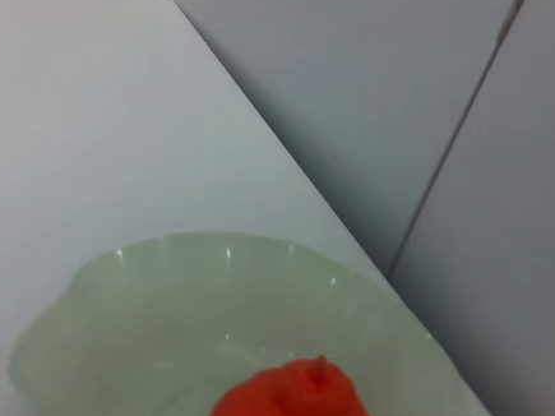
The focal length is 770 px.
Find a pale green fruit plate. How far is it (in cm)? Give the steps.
Pixel: (167, 320)
Opposite edges: (29, 398), (465, 398)
Size in the image = 465 − 29 = 436 px
True size ≈ 21.5 cm
Distance = focal length × true size / size in the image = 770 × 21.5 / 436 = 38.0 cm
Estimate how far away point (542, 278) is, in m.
0.458
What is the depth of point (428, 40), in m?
0.500
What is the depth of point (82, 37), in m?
0.660
